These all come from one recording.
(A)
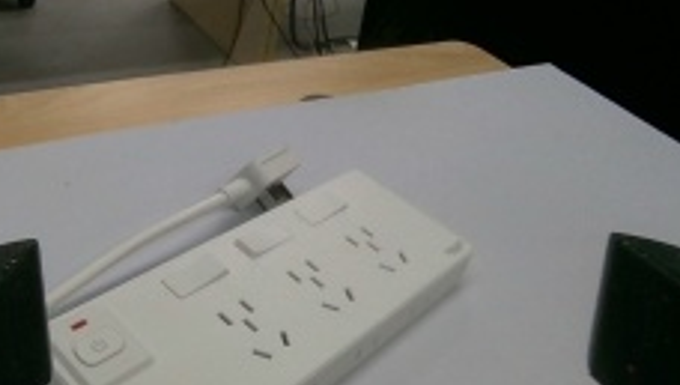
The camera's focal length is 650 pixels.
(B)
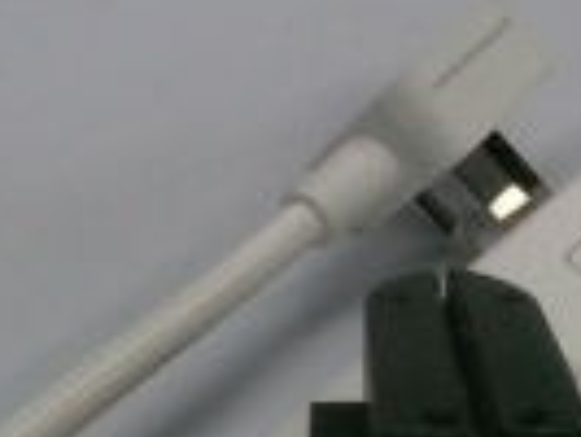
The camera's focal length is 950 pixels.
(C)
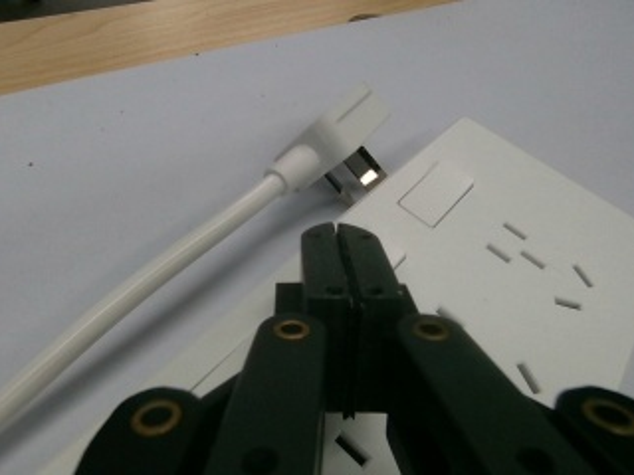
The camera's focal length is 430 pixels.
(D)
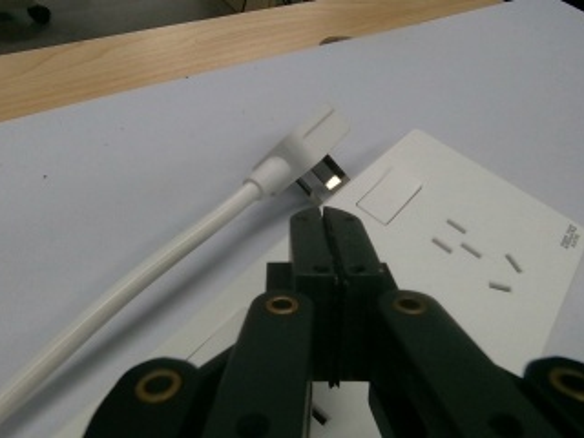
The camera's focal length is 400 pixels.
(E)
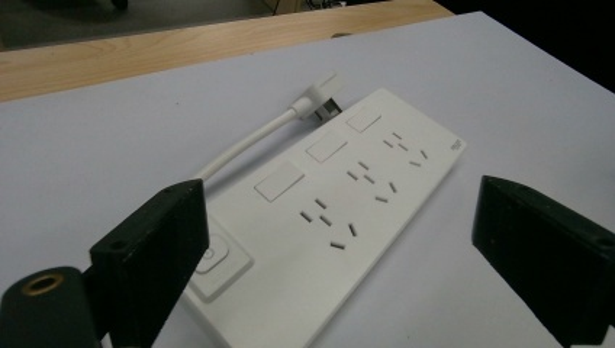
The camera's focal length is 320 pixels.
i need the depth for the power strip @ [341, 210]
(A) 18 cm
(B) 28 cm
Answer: A
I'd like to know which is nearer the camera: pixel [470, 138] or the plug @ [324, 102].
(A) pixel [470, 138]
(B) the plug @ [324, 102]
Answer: B
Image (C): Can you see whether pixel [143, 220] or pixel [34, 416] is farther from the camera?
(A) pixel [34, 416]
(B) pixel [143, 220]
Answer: B
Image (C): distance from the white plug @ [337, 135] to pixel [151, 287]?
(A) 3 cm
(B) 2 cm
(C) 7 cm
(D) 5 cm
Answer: C
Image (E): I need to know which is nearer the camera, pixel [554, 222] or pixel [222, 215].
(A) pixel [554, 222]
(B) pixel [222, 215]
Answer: A
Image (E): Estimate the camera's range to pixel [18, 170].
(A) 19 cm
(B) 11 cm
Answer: A
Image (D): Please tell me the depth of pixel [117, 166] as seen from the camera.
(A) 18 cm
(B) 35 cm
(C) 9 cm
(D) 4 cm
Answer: A
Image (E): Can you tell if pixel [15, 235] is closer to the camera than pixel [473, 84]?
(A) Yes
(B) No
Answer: A
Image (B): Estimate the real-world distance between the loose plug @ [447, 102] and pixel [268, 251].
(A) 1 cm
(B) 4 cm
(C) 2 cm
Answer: B
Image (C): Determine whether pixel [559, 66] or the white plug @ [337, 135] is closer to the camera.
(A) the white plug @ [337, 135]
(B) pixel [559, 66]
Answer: A
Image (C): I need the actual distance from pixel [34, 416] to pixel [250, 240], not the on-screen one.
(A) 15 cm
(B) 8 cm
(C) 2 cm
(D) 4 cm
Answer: B
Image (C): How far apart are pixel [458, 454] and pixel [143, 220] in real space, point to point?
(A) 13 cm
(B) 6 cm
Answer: A
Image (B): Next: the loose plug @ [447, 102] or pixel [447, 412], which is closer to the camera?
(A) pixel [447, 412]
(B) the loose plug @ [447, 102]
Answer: A
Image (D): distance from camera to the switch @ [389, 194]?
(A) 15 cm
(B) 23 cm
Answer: A
